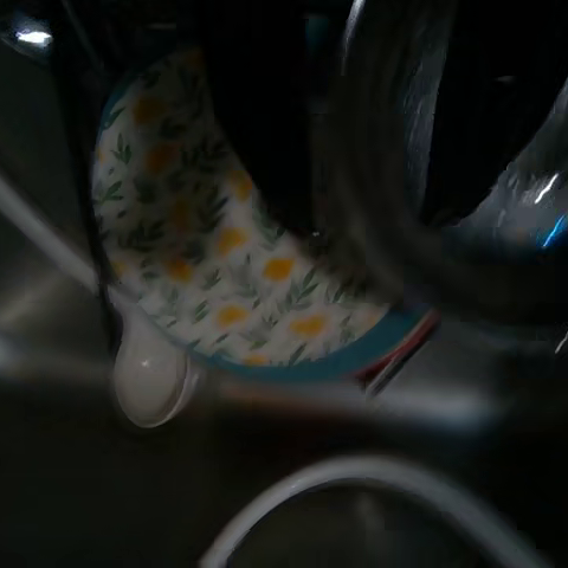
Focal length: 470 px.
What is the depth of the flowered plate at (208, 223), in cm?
26.2
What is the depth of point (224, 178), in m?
0.25
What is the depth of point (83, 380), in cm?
33.5
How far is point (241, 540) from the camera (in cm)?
26.4
